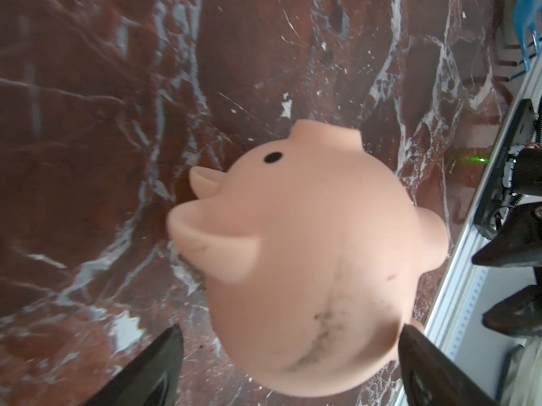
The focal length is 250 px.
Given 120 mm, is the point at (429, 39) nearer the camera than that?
No

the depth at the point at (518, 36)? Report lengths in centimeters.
Around 27.6 cm

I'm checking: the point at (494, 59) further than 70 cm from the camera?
No

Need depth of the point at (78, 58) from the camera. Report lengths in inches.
Around 4.5 in

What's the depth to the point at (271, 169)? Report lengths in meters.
Around 0.089 m

